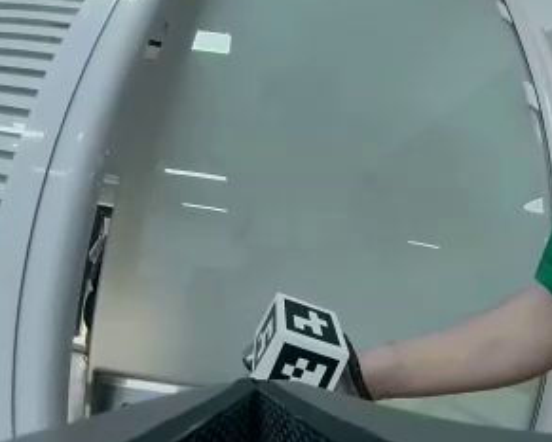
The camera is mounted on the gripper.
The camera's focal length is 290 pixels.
camera proximity the point at column 446, row 92 vs the point at column 165, row 10	point at column 165, row 10
distance from camera to the point at column 184, row 109 (cm)	27.0
camera range to the point at column 480, row 105 (cm)	43.7
range the point at column 469, row 63 to the point at column 184, row 109 (cm)	51.7
depth to the point at column 431, row 234 (cm)	35.1
the point at column 469, row 63 vs the point at column 31, row 128 nearer	point at column 31, row 128
